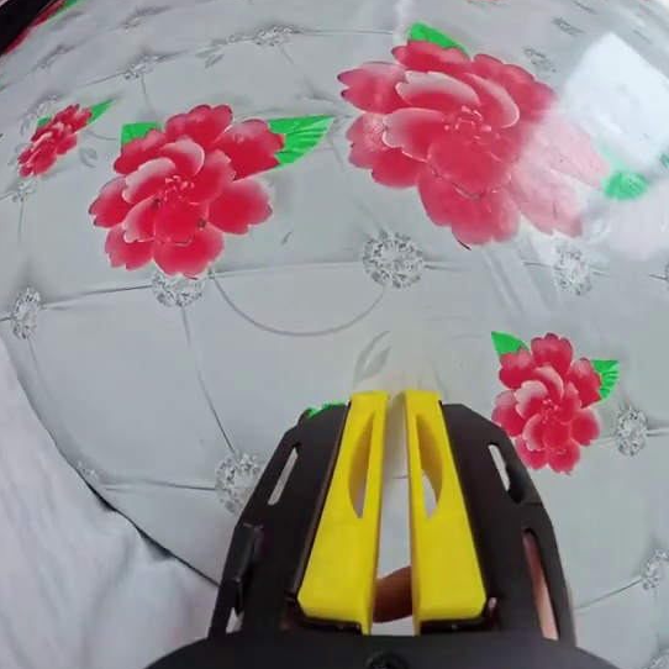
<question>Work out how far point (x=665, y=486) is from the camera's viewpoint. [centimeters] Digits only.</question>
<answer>15.3</answer>
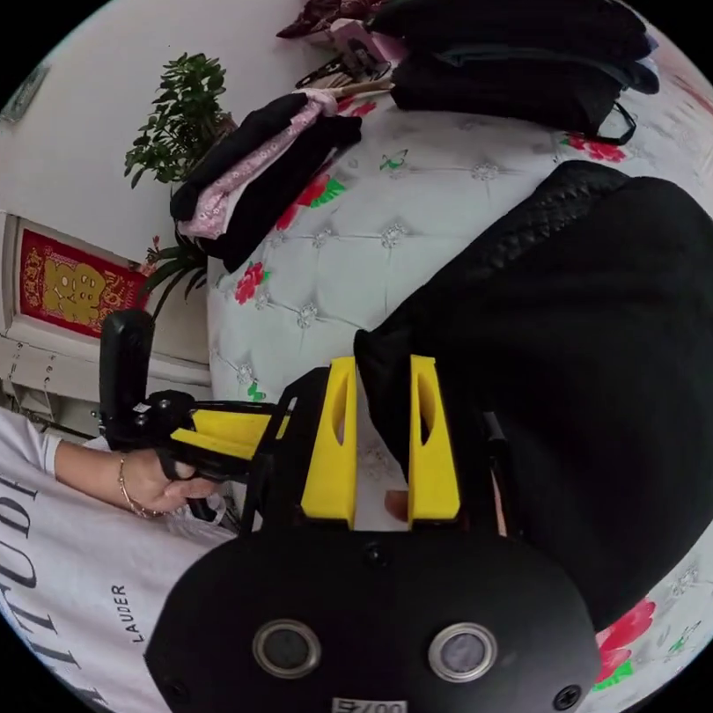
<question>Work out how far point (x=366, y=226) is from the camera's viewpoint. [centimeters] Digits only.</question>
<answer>27.6</answer>
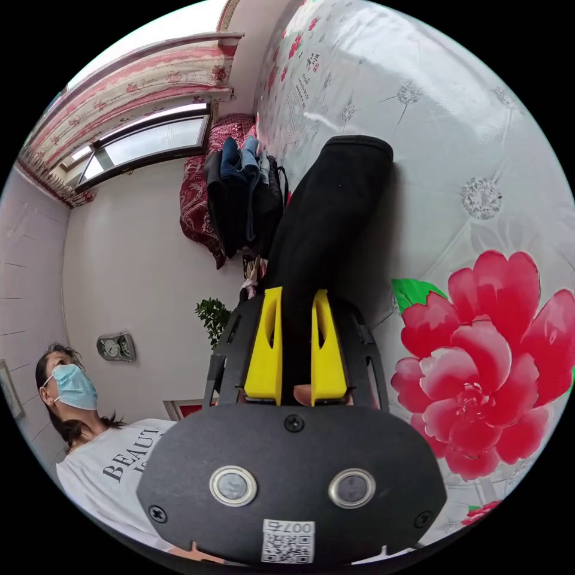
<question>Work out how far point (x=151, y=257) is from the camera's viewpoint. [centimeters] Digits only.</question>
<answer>123.9</answer>
